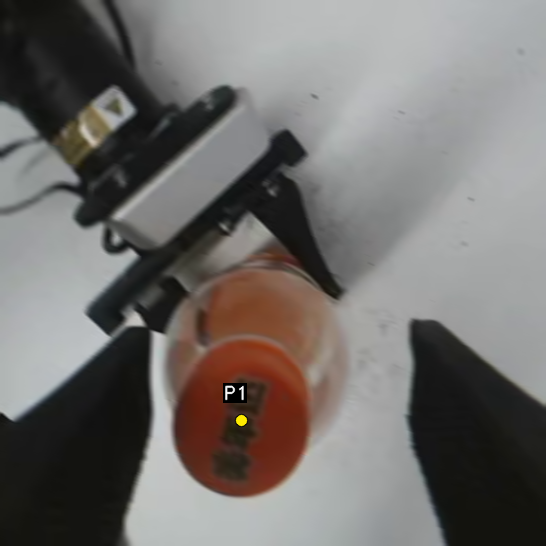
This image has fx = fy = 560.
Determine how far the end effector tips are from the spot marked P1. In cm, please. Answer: 1.5 cm
